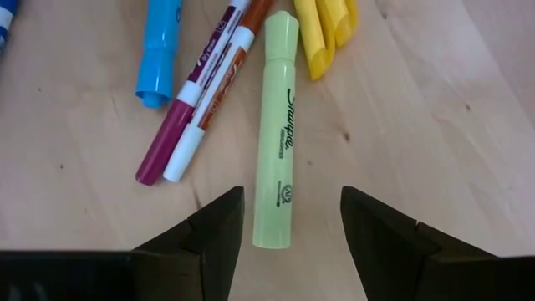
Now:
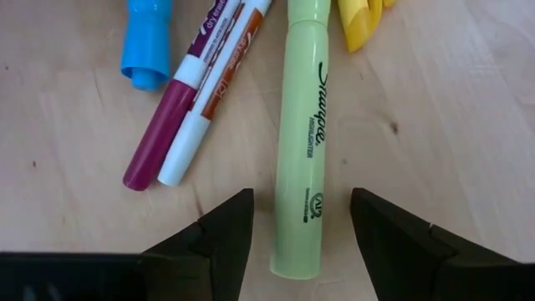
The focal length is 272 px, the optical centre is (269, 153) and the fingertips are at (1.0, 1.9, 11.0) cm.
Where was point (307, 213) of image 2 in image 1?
[279, 199]
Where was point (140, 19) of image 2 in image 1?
[153, 53]
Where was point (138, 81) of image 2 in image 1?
[148, 101]
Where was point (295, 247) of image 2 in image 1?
[270, 225]
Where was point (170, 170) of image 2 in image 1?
[173, 169]
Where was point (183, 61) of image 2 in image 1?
[184, 86]
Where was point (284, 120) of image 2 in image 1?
[262, 131]
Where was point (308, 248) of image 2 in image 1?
[280, 225]
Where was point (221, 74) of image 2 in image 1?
[214, 96]
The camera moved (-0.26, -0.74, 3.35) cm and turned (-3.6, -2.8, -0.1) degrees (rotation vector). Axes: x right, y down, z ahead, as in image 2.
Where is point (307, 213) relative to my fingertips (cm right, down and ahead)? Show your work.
Match in image 1: (279, 199)
Lens distortion: small
Corrected for the turn = (279, 199) rotated by (3.6, 2.8, 0.1) degrees = (292, 182)
Shift in y = 182 - 213 = -31 px
Pixels from centre = 182 - 153 = 29 px
Depth = (focal length * move down - pixels from centre * move ahead) / shift = (272 * (-0.74) - 29 * 3.35) / (-31) = (-201.28 - 97.15) / (-31) = -298.43 / (-31) = 9.6 cm
Right of the camera = (x - centre x) * depth / focal length = (307 - 269) * 9.6 / 272 = 1.3 cm
Down from the camera = (y - centre y) * depth / focal length = (213 - 153) * 9.6 / 272 = 2.1 cm
From the fingertips = (right, down, depth) - fingertips = (1.3, 2.1, 9.6) - (1.0, 1.9, 11.0) = (0.3, 0.2, -1.4) cm
Between the fingers? yes
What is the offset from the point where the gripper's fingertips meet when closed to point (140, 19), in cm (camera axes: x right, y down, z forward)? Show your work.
Match in image 1: (153, 53)
Lens distortion: small
Corrected for the turn = (153, 53) rotated by (3.6, 2.8, 0.1) degrees = (166, 35)
Shift in x = 166 - 140 = 26 px
Pixels from centre = 166 - 269 = -103 px
Depth = (focal length * move right - pixels from centre * move ahead) / shift = (272 * (-0.26) - (-103) * 3.35) / 26 = (-70.72 - (-345.05)) / 26 = 274.33 / 26 = 10.6 cm
Right of the camera = (x - centre x) * depth / focal length = (140 - 269) * 10.6 / 272 = -5.0 cm
Down from the camera = (y - centre y) * depth / focal length = (19 - 153) * 10.6 / 272 = -5.2 cm
From the fingertips = (right, down, depth) - fingertips = (-5.0, -5.2, 10.6) - (1.0, 1.9, 11.0) = (-6.0, -7.1, -0.4) cm
Between the fingers? no
